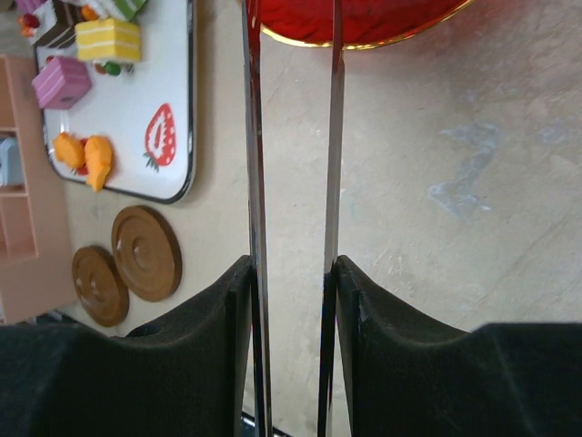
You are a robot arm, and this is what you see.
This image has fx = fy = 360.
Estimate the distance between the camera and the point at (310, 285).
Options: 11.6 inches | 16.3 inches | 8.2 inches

11.6 inches

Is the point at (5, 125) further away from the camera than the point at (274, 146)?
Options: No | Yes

Yes

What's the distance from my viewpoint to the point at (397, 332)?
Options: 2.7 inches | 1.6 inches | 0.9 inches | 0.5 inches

2.7 inches

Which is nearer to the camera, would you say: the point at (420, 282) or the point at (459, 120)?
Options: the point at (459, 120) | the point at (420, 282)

the point at (459, 120)

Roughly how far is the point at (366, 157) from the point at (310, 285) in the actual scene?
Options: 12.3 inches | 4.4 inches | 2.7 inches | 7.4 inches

4.4 inches

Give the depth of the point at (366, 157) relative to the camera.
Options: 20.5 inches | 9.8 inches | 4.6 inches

9.8 inches

